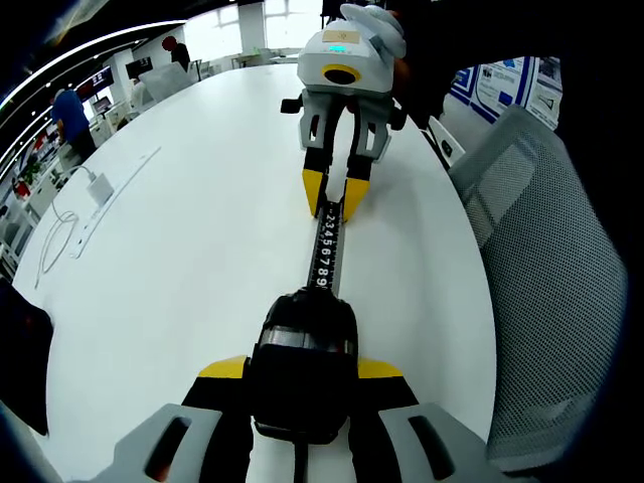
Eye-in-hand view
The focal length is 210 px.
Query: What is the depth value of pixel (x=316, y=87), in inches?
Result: 6.0 inches
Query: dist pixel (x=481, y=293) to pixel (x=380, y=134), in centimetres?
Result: 19.3 centimetres
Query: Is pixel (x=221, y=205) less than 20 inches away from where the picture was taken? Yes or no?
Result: yes
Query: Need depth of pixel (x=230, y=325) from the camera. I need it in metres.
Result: 0.164 metres
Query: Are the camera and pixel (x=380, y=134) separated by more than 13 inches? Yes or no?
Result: no
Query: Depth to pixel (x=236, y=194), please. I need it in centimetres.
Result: 25.0 centimetres
